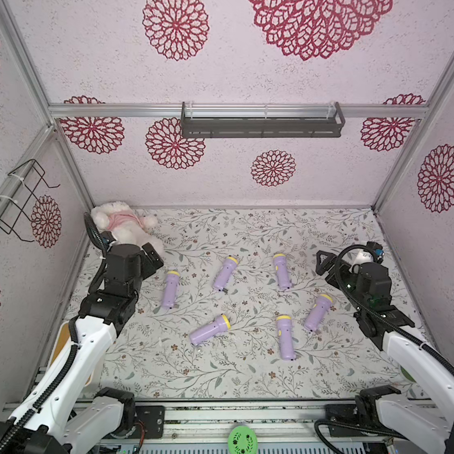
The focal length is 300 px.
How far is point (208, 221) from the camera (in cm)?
119.4
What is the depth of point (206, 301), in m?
0.974
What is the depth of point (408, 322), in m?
0.592
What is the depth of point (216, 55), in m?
0.837
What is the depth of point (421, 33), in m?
0.804
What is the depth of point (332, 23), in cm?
78.2
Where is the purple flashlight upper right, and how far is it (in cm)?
(280, 261), 102.6 cm
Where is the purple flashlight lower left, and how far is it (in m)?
(223, 323), 0.885 m
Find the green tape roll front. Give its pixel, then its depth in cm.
(242, 439), 69.2 cm
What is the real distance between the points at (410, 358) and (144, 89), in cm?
93.8
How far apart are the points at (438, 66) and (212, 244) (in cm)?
86.6
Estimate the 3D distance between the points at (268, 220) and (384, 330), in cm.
67.7
